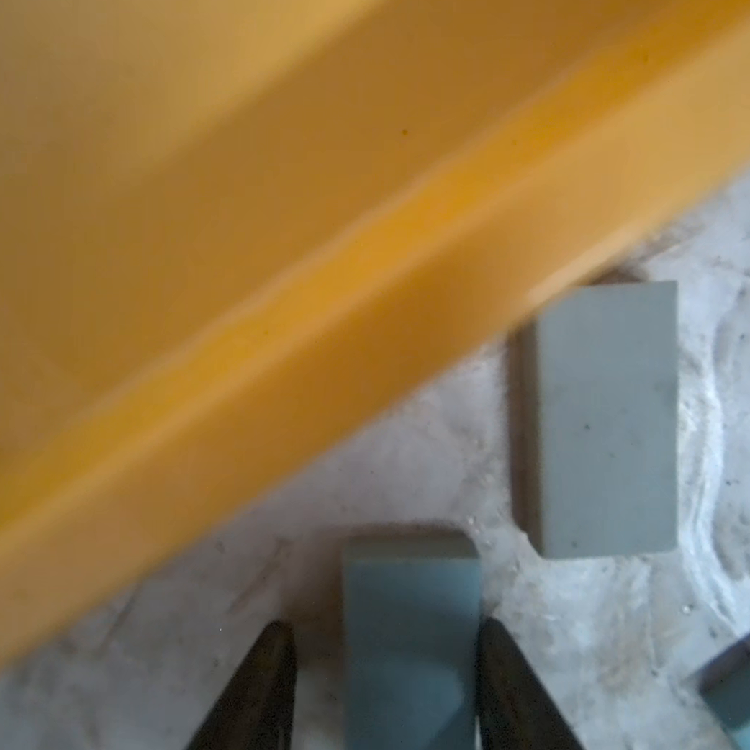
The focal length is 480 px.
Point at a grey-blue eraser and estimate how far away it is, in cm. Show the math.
Position in the image: (412, 579)
Edge pixels: (346, 658), (475, 658)
Size in pixels = 475 - 346 = 129 px
True size ≈ 2.2 cm
Depth = focal length · true size / size in pixels = 480 · 2.2 / 129 = 8.2 cm
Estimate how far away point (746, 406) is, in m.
0.091
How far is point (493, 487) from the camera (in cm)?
9.2
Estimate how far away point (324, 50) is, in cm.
7.9
